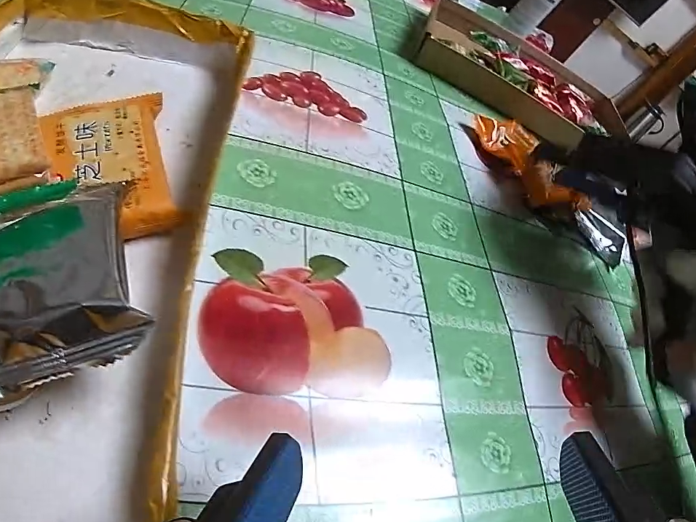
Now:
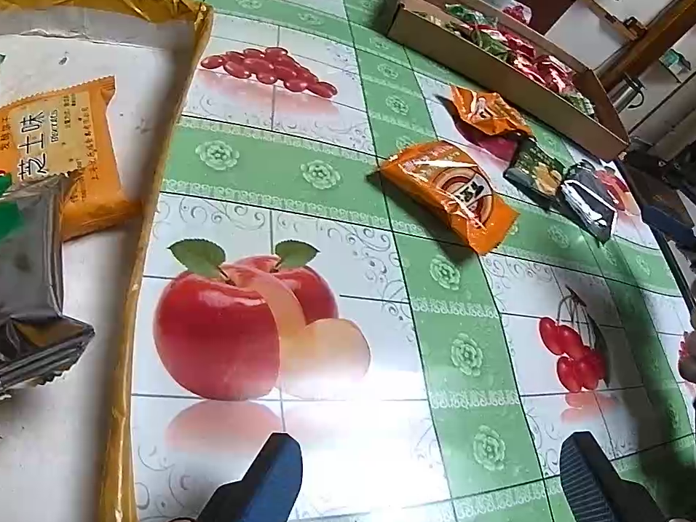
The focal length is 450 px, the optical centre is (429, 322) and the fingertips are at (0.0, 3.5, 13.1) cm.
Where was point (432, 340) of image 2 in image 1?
[448, 352]
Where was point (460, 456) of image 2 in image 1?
[468, 458]
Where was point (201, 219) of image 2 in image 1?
[242, 231]
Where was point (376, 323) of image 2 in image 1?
[397, 334]
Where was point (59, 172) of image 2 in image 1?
[116, 181]
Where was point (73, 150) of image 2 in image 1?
[126, 160]
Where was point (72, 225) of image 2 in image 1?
[127, 229]
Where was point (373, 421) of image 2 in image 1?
[390, 422]
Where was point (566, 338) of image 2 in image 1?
[572, 356]
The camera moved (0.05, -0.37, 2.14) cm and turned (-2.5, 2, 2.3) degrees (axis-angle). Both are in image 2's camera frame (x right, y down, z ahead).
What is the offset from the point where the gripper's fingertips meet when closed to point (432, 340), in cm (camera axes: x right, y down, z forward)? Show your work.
Match in image 1: (448, 352)
Lens distortion: small
Corrected for the turn = (448, 352) rotated by (2.5, -2, -2.3) degrees = (433, 332)
Disparity in y = 332 − 340 = -8 px, too small to triangulate
Estimated depth ≈ 21.8 cm
Right of the camera = (x − centre x) × depth / focal length = (432 − 429) × 21.8 / 450 = 0.1 cm
Down from the camera = (y − centre y) × depth / focal length = (340 − 322) × 21.8 / 450 = 0.9 cm
From the fingertips = (right, down, depth) − fingertips = (0.1, 0.9, 21.8) − (0.0, 3.5, 13.1) = (0.1, -2.6, 8.7) cm
If I closed now, would that point be between the fingertips? no
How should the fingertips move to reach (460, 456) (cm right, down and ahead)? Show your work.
Match in image 1: (468, 458)
Lens distortion: small
Corrected for the turn = (468, 458) rotated by (2.5, -2, -2.3) degrees = (457, 435)
Disparity in y = 435 − 456 = -21 px
Pixels from centre = 435 − 322 = 113 px
Depth = (focal length × move down − pixels from centre × move ahead) / disparity = (450 × (-0.37) − 113 × 2.14) / (-21) = (-166.5 − 241.82) / (-21) = -408.32 / (-21) = 19.4 cm
Right of the camera ≈ 1.4 cm
Down from the camera ≈ 6.0 cm
From the fingertips = (right, down, depth) − fingertips = (1.4, 6.0, 19.4) − (0.0, 3.5, 13.1) = (1.4, 2.5, 6.3) cm
If I closed now, would that point be between the fingertips? no
